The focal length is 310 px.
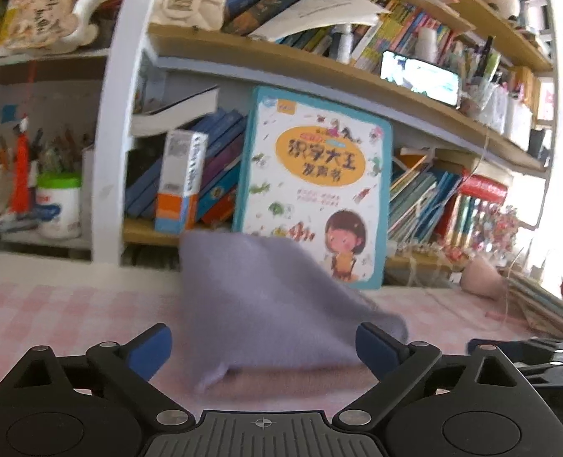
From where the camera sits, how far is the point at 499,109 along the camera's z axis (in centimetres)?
47.9

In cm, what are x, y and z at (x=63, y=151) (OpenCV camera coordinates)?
(-41.1, -15.5, 47.7)

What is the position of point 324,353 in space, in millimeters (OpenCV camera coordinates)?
(33, 91, 215)

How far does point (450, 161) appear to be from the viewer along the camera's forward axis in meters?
0.665

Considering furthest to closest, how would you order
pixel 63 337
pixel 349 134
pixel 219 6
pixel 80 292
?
pixel 349 134 → pixel 219 6 → pixel 80 292 → pixel 63 337

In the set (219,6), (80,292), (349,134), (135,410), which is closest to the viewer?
(135,410)

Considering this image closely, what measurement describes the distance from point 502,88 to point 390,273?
452mm

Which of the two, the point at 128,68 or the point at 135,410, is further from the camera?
the point at 128,68

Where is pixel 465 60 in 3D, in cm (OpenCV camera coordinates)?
(37.7, -34.9, 48.9)

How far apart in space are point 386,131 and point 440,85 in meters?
0.143

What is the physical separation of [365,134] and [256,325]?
384mm

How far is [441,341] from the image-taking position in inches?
13.65

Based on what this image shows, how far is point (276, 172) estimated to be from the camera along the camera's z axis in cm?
43.9

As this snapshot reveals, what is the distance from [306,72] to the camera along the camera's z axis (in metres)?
0.450

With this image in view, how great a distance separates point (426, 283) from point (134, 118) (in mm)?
569

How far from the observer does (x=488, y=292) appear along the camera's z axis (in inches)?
20.11

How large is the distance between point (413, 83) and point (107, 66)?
18.68 inches

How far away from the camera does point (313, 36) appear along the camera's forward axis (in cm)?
45.5

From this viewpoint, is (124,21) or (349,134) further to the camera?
(349,134)

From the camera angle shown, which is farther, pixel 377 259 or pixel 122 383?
pixel 377 259

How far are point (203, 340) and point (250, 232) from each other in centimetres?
23.4

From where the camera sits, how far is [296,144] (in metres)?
0.448

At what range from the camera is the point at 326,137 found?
46.2 cm
